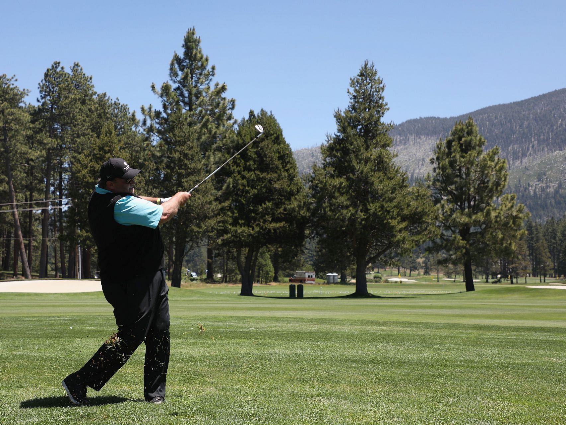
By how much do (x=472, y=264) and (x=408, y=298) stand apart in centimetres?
2118

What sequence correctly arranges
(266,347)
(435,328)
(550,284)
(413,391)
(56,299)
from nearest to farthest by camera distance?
(413,391)
(266,347)
(435,328)
(56,299)
(550,284)

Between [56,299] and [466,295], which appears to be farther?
[466,295]

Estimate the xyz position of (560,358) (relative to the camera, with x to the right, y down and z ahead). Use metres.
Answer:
(4.77, 2.50, 10.45)

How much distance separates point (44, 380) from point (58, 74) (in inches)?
2551

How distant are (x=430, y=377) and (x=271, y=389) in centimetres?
239

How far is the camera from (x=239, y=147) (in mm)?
51685

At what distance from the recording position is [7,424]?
5087 mm

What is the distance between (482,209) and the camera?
186 feet

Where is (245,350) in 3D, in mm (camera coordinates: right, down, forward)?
(-657, 2416, 10551)

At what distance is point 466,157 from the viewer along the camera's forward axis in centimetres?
5632

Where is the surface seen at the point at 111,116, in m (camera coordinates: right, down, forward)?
(-21.03, -11.78, 73.47)

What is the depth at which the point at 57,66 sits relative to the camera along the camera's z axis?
65.6 meters

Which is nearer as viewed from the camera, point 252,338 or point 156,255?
point 156,255

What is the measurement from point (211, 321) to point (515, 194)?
4895 cm

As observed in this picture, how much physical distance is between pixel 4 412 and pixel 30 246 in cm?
7685

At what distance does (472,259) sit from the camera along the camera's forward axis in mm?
56272

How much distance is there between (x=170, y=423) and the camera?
204 inches

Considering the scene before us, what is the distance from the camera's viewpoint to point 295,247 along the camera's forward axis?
168 ft

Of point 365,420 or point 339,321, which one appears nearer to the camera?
point 365,420

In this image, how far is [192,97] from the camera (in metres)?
57.9

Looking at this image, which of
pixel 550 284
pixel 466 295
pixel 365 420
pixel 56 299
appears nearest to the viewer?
pixel 365 420

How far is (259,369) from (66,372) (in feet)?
8.52
